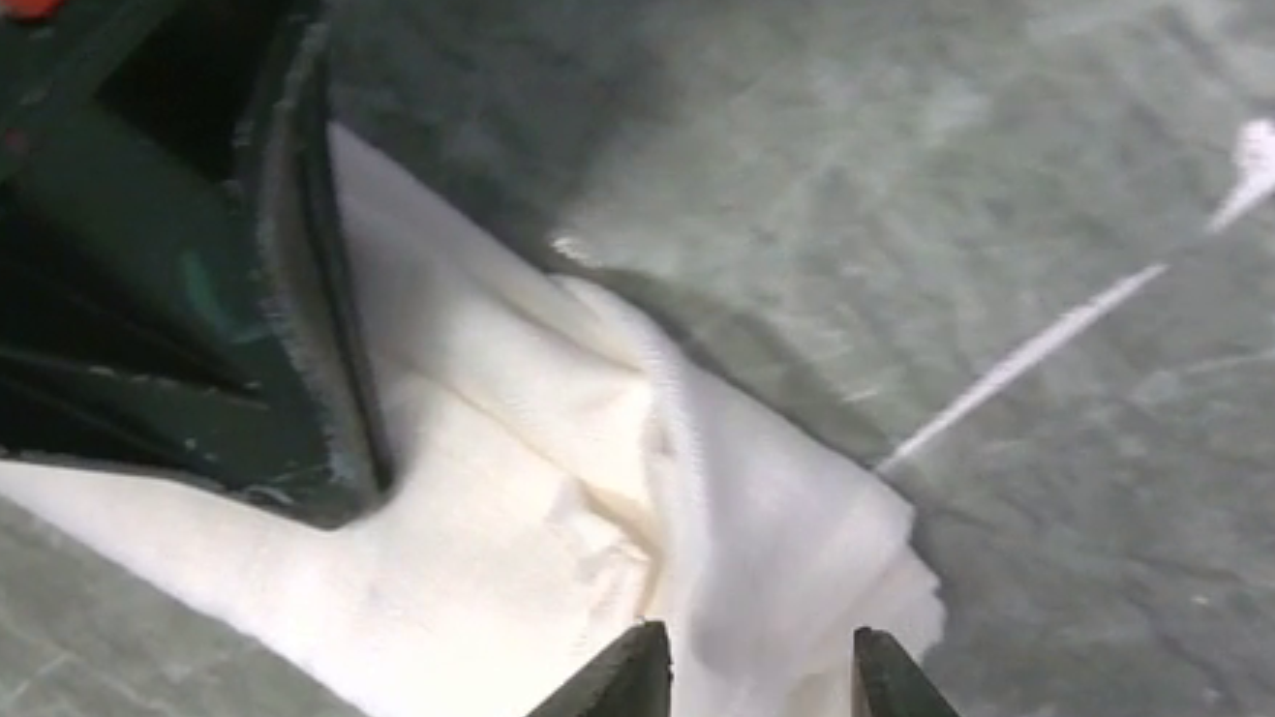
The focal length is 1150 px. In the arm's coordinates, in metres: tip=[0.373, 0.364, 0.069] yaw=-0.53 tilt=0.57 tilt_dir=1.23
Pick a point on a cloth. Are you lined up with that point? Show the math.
Cloth: pixel (593, 486)
Spot straight below the gripper: (795, 546)
Error right in the image ≈ -0.034 m
Error up in the image ≈ 0.009 m
Image right, in the arm's axes = (cos(yaw), sin(yaw)) = (cos(-0.53), sin(-0.53)) = (0.863, -0.506)
Image up, in the arm's axes = (-sin(yaw), cos(yaw)) = (0.506, 0.863)
Move = error right * image right + error up * image up = -0.034 * (0.863, -0.506) + 0.009 * (0.506, 0.863) = (-0.025, 0.025) m
Target = tip + move = (0.373, 0.364) + (-0.025, 0.025) = (0.348, 0.389) m
Distance to move = sqrt((-0.025)^2 + 0.025^2) = 0.035 m
Lined up (within 0.02 m)? 0.035 >= 0.02, so no
